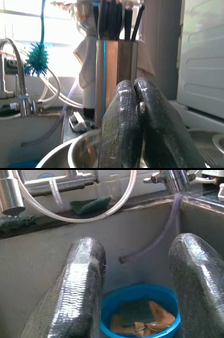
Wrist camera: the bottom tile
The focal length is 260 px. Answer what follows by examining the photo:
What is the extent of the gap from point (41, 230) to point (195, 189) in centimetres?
30.2

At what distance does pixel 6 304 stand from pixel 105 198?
0.871ft

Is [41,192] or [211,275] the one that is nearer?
[211,275]

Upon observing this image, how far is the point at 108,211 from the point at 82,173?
8.4cm

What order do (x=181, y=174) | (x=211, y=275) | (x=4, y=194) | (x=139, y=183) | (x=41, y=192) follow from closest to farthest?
(x=211, y=275) < (x=4, y=194) < (x=181, y=174) < (x=41, y=192) < (x=139, y=183)

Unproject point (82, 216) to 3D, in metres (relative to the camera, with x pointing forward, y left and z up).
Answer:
(0.457, 0.052, 0.068)

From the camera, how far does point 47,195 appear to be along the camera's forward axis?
1.491 feet

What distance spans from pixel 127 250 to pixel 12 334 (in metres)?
0.272

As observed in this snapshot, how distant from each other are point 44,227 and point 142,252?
0.646 ft

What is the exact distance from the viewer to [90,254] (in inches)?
3.34

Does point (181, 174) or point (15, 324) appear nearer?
point (181, 174)

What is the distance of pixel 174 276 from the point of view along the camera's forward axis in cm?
9.6

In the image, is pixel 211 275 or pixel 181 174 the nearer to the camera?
pixel 211 275

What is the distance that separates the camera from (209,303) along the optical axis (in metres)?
0.063

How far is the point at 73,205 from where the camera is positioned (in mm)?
489

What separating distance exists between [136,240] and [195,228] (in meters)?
0.116

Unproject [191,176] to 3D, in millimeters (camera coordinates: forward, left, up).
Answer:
(345, -111, 108)

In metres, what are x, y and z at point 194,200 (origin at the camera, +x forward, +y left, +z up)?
(0.439, -0.146, 0.094)

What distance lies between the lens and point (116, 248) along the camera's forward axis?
501 mm

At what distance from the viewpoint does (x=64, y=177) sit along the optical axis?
1.473 ft

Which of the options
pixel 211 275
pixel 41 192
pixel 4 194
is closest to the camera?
pixel 211 275

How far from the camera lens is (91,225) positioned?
47.1cm

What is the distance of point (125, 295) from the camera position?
517 millimetres
